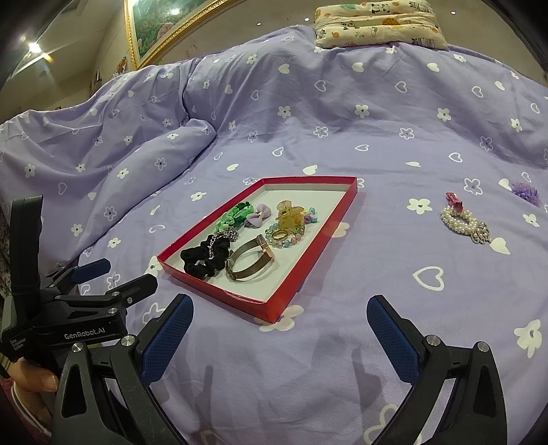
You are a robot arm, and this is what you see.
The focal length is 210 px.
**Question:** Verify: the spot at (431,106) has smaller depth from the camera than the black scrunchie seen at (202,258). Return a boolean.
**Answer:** False

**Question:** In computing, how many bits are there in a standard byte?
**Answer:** Eight bits

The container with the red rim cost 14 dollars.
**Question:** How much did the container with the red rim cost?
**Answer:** 14 dollars

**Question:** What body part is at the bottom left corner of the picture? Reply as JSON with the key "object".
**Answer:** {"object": "hand"}

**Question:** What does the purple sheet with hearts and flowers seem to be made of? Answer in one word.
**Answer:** Fabric

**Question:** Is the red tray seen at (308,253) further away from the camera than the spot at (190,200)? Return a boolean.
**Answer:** False

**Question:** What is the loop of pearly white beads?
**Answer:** A beaded bracelet

